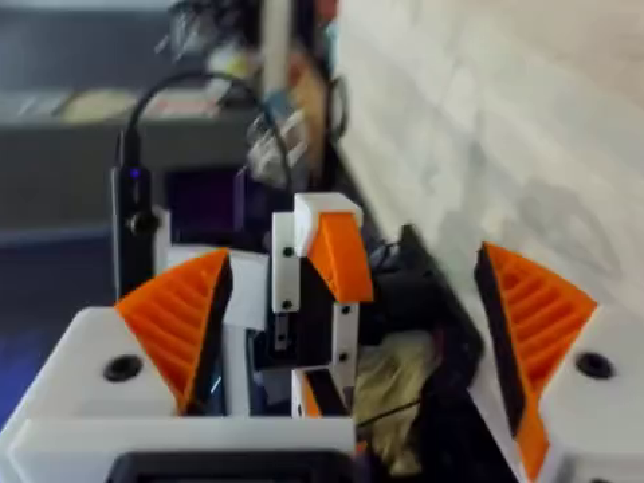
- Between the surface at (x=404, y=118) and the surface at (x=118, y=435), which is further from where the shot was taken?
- Measured from the camera, the farther of the surface at (x=118, y=435) and the surface at (x=404, y=118) is the surface at (x=404, y=118).
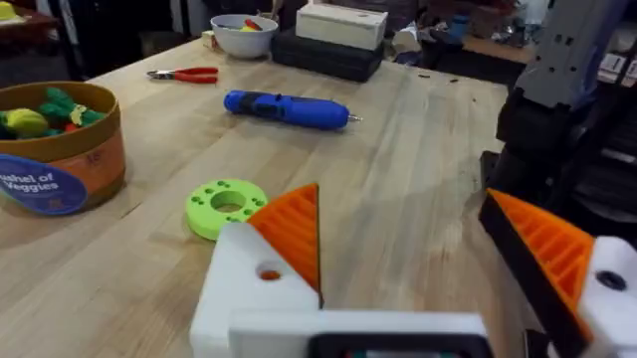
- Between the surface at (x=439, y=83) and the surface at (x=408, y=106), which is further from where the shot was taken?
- Measured from the camera, the farther of the surface at (x=408, y=106) and the surface at (x=439, y=83) is the surface at (x=439, y=83).
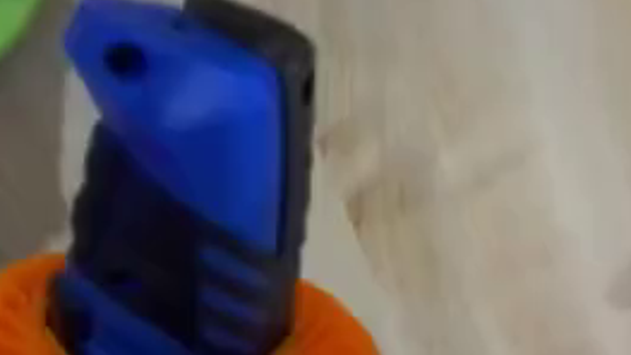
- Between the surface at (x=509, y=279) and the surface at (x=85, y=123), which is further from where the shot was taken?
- Measured from the camera, the farther of the surface at (x=85, y=123) and the surface at (x=509, y=279) is the surface at (x=509, y=279).
